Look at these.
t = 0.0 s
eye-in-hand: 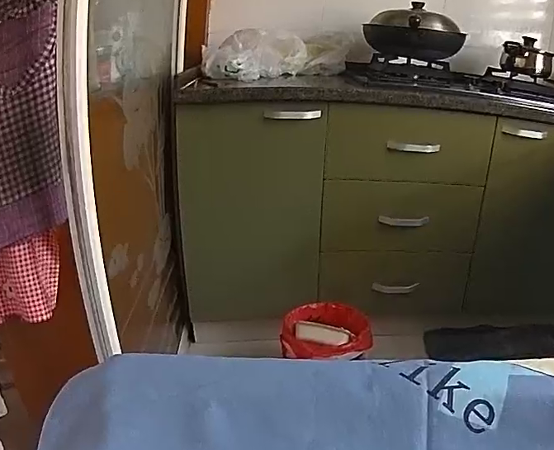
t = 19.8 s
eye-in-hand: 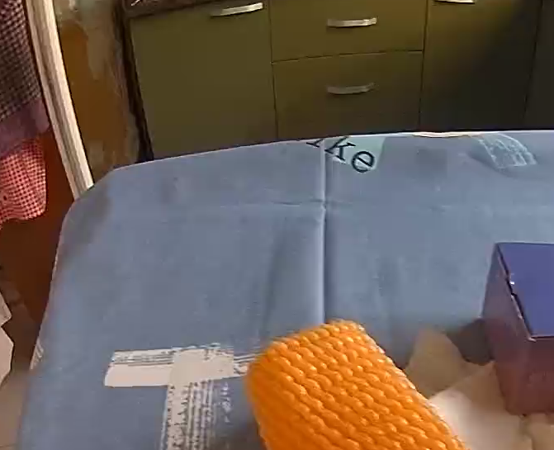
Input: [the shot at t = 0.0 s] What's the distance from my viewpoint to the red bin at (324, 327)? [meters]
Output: 1.37
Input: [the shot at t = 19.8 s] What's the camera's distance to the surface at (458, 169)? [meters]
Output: 0.41
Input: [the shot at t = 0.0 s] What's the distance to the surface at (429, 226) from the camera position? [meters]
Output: 1.42
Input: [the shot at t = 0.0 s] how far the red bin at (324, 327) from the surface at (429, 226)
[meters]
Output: 0.42
